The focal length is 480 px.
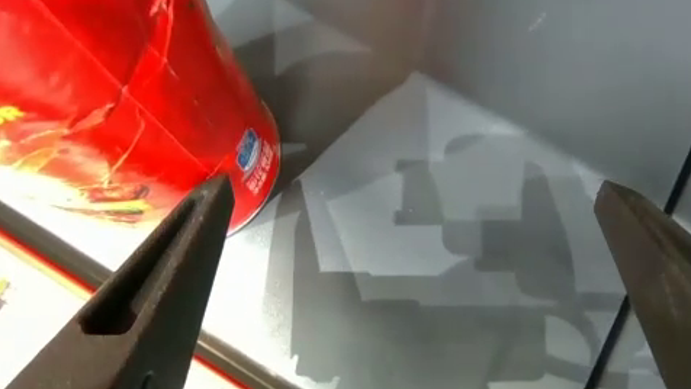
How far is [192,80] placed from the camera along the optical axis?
112mm

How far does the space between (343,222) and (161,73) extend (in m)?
0.10

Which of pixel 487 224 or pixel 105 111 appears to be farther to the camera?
pixel 487 224

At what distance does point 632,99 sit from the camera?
196 mm

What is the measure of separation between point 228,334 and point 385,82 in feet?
0.38

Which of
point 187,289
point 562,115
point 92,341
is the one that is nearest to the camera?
point 92,341

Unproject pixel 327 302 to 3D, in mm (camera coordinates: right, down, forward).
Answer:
(-6, 39, 175)

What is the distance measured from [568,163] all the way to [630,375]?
83mm

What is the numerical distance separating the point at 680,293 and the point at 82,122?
11.5cm

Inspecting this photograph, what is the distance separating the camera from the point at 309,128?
196 millimetres

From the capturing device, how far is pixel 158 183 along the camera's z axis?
0.417ft

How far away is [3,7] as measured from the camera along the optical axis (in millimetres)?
72

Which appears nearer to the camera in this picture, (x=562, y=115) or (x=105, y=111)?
(x=105, y=111)

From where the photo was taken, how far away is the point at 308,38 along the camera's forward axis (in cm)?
20.8

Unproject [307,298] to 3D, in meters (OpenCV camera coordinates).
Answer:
(-0.013, 0.038, 0.176)

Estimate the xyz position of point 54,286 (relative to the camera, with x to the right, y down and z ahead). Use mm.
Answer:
(-104, 33, 180)

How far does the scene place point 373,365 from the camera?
168 millimetres

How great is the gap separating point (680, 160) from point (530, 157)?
64 millimetres

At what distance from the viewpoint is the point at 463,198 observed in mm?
185

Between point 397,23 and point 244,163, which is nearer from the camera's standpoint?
point 244,163

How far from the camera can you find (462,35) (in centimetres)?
20.6

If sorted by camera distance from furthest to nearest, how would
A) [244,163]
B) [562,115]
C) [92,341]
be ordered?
[562,115] → [244,163] → [92,341]

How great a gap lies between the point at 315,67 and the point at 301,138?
0.03m
